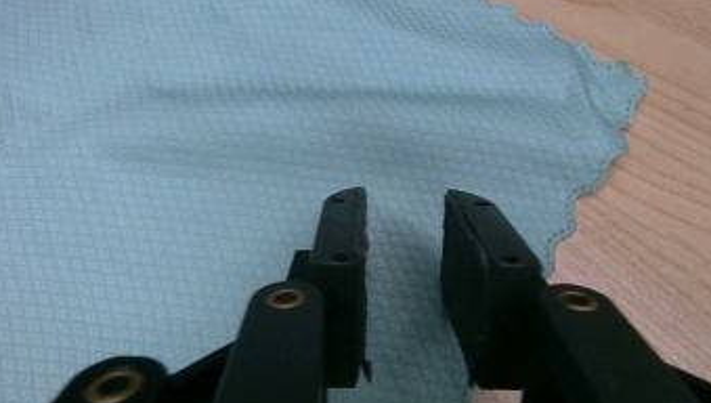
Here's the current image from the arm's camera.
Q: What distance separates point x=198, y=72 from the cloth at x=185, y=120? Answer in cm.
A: 1.7 cm
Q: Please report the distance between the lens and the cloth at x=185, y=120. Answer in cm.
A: 12.9 cm
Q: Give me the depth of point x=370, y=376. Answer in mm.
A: 100 mm
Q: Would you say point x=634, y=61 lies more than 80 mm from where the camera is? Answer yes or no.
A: yes
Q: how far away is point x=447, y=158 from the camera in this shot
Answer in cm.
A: 12.5 cm
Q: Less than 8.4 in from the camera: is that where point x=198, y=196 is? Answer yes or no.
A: yes
